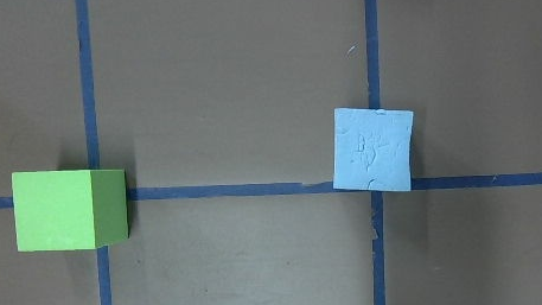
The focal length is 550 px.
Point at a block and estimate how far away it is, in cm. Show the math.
Position in the image: (371, 138)
Opposite edges: (371, 189), (373, 109)
Apparent size = sqrt((373 - 371)^2 + (189 - 109)^2) = 80 px
Actual size: about 5.9 cm
Distance = focal length * actual size / apparent size = 550 * 5.9 / 80 = 40.6 cm
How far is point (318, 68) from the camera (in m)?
0.460
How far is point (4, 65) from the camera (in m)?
0.461
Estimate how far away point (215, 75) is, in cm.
46.1
